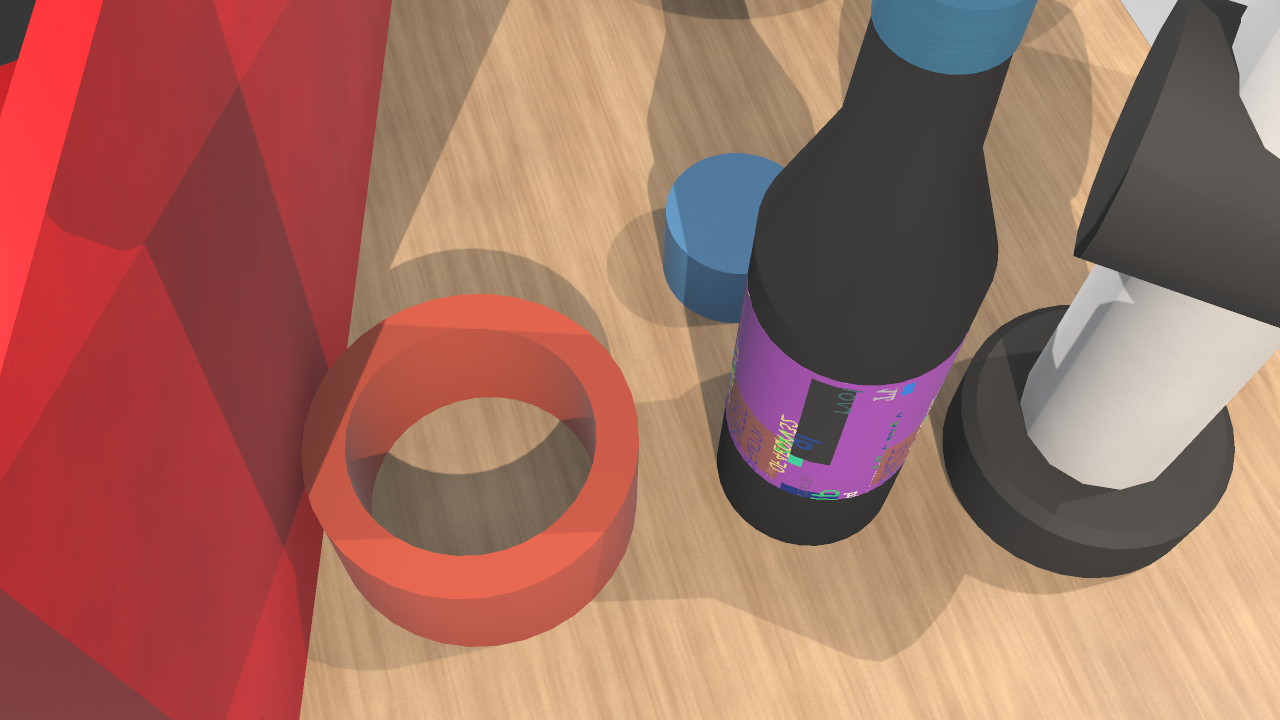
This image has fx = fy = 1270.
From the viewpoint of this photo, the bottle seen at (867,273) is 11.4 in away.
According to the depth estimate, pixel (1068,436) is 15.1 in from the camera.
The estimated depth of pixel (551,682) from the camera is 15.7 in.
